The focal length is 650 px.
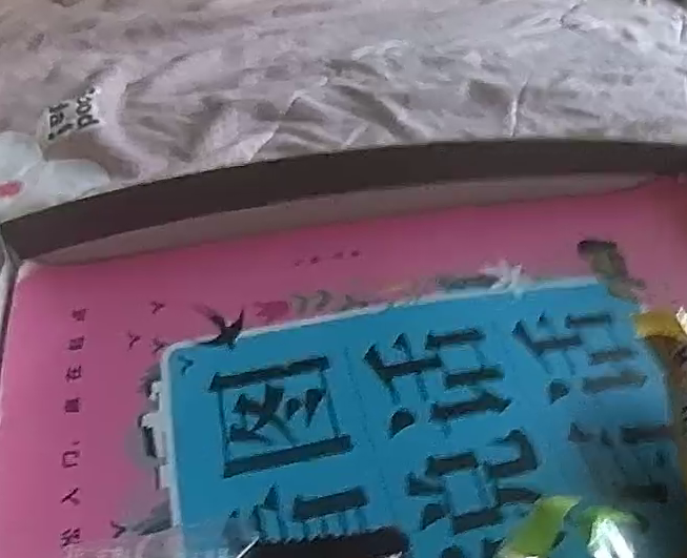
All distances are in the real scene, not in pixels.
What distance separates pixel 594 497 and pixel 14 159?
0.319 meters

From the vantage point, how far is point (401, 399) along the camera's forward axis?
18.9 cm

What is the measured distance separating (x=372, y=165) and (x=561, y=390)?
0.369 feet

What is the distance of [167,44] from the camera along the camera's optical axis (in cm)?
44.7

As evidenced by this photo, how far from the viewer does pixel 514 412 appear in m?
0.184

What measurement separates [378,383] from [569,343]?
0.217 feet

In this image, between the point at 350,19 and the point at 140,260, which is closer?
the point at 140,260

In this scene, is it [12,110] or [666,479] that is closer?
[666,479]

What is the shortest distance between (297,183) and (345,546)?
0.145 meters

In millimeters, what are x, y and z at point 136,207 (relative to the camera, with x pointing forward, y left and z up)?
(235, 78, 29)

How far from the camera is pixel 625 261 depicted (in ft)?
0.778

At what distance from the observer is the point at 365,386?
0.194 m

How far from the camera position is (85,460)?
17.7 cm

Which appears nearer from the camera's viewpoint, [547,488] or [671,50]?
[547,488]

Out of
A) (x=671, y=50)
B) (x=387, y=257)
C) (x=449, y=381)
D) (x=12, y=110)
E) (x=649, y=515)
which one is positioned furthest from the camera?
(x=671, y=50)

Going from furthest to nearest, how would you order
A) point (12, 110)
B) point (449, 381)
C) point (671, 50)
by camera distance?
point (671, 50) > point (12, 110) > point (449, 381)

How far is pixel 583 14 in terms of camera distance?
0.574 m

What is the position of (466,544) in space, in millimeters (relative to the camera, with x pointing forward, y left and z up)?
(153, -30, -67)

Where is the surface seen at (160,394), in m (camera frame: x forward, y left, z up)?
(0.195, 0.058, -0.033)

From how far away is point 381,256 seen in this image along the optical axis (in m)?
0.239

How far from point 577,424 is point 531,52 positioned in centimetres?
36.3

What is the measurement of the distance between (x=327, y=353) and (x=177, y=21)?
39.5cm

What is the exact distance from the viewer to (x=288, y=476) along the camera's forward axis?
172mm
